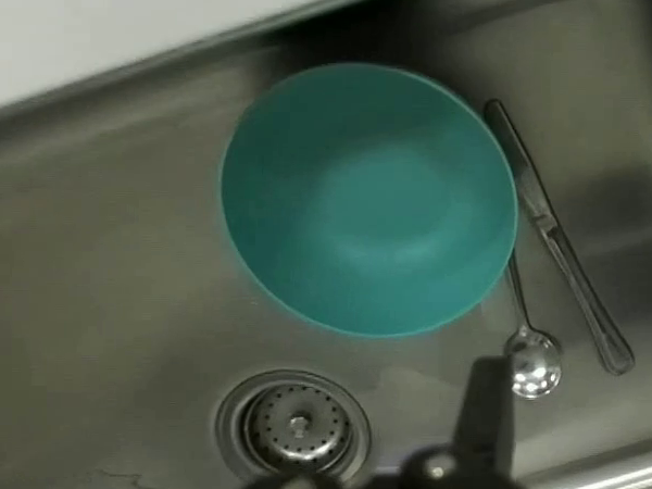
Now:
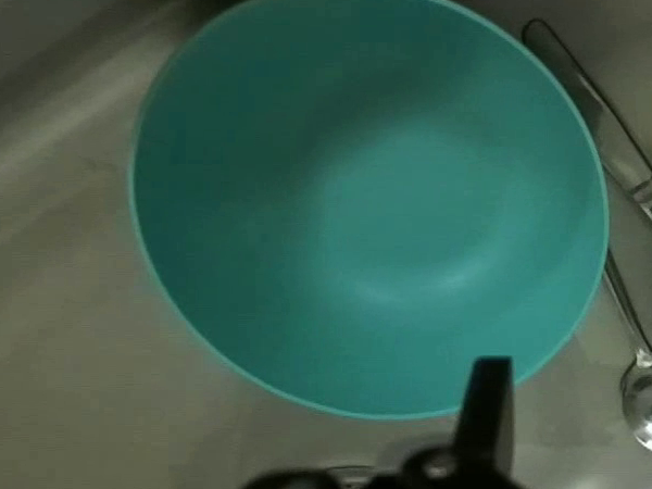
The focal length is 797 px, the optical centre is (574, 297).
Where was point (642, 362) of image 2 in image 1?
[522, 333]
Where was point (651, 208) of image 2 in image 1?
[546, 232]
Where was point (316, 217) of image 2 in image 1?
[322, 194]
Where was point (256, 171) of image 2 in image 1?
[292, 157]
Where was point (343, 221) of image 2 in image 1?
[340, 200]
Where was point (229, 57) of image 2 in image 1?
[302, 90]
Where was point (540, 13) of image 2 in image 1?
[497, 97]
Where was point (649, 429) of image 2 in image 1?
[517, 377]
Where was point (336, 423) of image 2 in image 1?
[300, 337]
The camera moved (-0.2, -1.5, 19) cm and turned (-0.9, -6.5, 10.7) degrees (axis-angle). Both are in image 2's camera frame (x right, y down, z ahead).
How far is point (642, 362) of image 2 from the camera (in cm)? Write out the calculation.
Same point in image 1: (522, 333)
Lens distortion: small
With the camera's turn undone = (522, 333) rotated by (0.9, 6.5, -10.7) degrees = (618, 321)
Disparity in y = 321 - 362 = -41 px
Pixels from centre = 321 - 297 = 24 px
Depth = (focal length * move down - pixels from centre * move ahead) / disparity = (797 * (-1.5) - 24 * 19) / (-41) = (-1195.5 - 456) / (-41) = -1651.5 / (-41) = 40.3 cm
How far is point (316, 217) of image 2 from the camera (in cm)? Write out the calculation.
Same point in image 1: (322, 194)
Lens distortion: small
With the camera's turn undone = (322, 194) rotated by (0.9, 6.5, -10.7) degrees = (402, 224)
Disparity in x = 402 - 316 = 86 px
Pixels from centre = 402 - 574 = -172 px
Depth = (focal length * move right - pixels from centre * move ahead) / disparity = (797 * (-0.2) - (-172) * 19) / 86 = (-159.4 - (-3268)) / 86 = 3108.6 / 86 = 36.1 cm
